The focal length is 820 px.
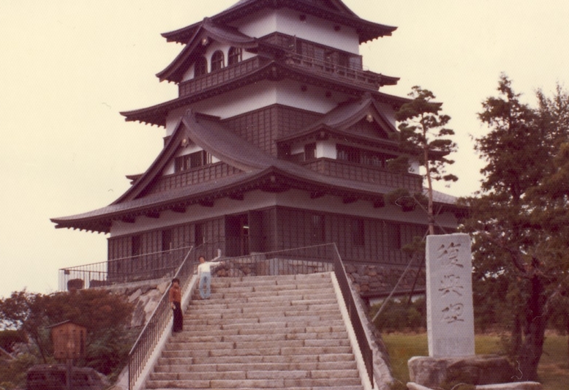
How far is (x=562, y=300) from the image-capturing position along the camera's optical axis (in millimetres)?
18773

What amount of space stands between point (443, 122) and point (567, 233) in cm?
862

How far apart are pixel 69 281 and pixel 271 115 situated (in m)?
11.7

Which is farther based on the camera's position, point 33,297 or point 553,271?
point 33,297

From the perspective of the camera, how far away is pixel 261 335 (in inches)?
848

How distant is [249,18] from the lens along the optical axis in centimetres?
4216

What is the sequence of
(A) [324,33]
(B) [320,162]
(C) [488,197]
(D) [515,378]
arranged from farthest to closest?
1. (A) [324,33]
2. (B) [320,162]
3. (C) [488,197]
4. (D) [515,378]

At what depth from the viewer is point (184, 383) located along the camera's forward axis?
1921 centimetres

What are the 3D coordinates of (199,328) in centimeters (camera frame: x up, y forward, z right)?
(-367, 2254, -233)

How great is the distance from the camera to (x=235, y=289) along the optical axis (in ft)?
84.1

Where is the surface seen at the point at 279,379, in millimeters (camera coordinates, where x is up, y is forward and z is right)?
(-4220, 18822, -126)

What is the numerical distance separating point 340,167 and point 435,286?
59.7ft

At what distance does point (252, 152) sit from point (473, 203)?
15639 millimetres

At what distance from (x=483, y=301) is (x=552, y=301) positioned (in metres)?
4.05

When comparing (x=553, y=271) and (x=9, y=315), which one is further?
(x=9, y=315)

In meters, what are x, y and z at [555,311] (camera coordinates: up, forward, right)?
(-2.79, 19.69, 6.50)

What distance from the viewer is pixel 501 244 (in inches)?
716

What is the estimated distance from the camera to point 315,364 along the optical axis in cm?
1934

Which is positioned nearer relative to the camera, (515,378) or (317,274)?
(515,378)

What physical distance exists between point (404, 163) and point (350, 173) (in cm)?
670

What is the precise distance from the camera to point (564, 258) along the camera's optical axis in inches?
734

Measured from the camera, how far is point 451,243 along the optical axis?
17597 millimetres

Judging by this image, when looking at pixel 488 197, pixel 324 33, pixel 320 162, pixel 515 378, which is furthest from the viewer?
pixel 324 33
